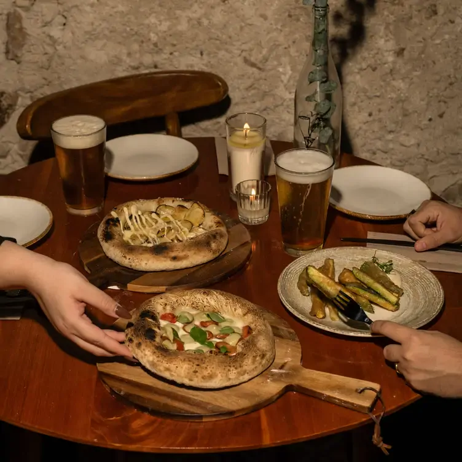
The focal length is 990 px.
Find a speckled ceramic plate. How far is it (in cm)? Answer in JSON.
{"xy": [404, 270], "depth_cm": 148.9}
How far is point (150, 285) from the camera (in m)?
1.464
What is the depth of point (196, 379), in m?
1.257
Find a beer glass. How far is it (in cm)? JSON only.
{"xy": [303, 198], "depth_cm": 152.4}
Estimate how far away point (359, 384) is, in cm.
126.9
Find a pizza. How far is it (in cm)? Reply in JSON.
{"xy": [201, 338], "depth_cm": 132.6}
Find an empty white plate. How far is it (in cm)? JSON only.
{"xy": [376, 192], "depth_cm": 176.0}
